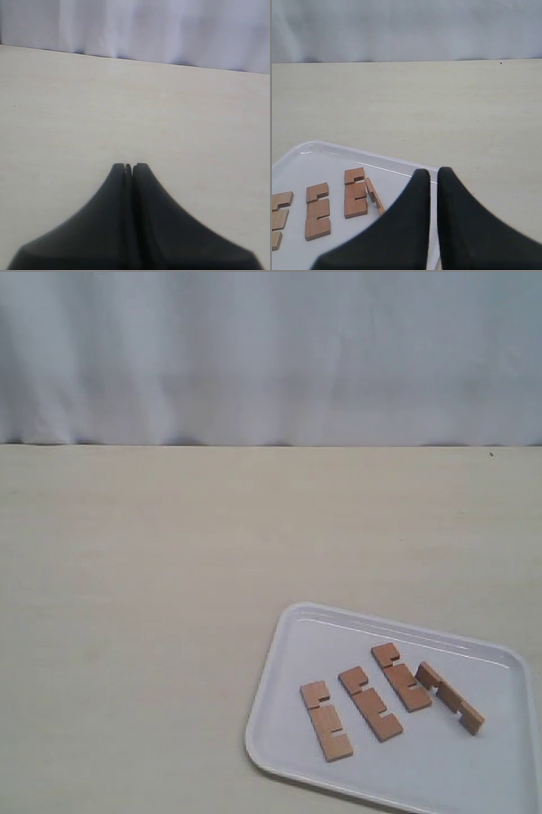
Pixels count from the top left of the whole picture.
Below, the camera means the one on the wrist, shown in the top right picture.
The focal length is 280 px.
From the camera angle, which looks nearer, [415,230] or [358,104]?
[415,230]

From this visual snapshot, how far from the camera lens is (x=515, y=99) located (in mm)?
510

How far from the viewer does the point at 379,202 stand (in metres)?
0.322

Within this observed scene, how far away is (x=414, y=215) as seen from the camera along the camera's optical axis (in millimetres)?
79

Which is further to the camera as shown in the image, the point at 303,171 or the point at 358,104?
the point at 358,104

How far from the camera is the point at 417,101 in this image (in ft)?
1.735

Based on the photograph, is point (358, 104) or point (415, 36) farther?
point (415, 36)

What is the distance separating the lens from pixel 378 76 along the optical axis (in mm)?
634

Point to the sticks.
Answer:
[318, 211]

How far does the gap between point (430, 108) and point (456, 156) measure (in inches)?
5.45

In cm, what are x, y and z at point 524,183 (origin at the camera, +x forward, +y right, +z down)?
(34.7, 14.8, 6.1)

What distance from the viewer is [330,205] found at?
0.344 metres

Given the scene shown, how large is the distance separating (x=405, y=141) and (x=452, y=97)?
0.158 metres

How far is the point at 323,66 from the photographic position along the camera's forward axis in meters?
0.697

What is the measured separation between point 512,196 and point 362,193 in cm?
18.3

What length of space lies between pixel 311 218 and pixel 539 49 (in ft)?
1.927

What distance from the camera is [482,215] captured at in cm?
7.7

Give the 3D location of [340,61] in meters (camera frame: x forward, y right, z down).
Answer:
(0.707, -0.167, -0.186)
